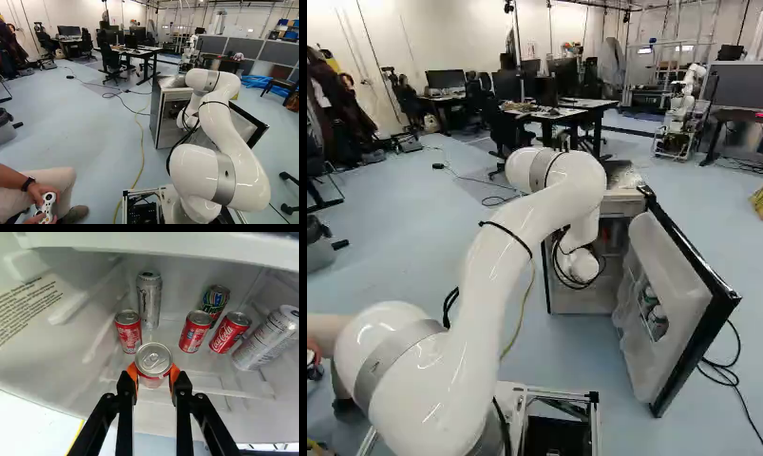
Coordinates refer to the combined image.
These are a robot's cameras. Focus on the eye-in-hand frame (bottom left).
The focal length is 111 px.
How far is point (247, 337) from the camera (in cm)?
25.0
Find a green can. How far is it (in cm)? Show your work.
Location: (216, 299)
Endpoints: (202, 298), (222, 309)
Span in pixels = √((222 − 202)² + (309 − 298)²) = 23 px
Real span ≈ 6.6 cm
Distance = focal length × real span ÷ span in pixels = 111 × 6.6 ÷ 23 = 31.9 cm
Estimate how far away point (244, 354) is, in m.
0.257
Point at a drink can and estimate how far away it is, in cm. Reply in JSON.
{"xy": [153, 359], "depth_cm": 14.5}
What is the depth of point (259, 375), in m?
0.276
